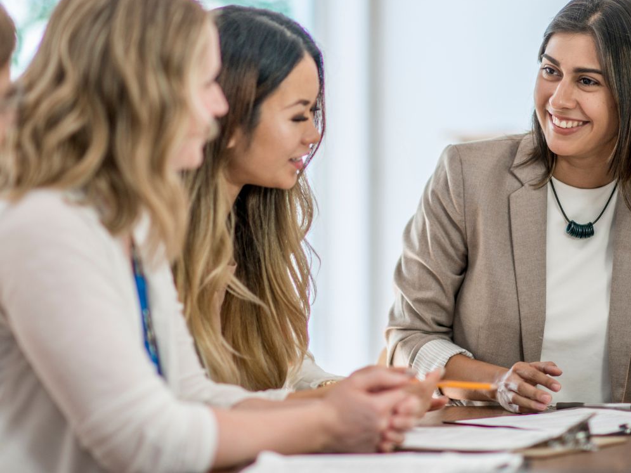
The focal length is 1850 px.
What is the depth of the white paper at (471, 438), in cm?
233.3
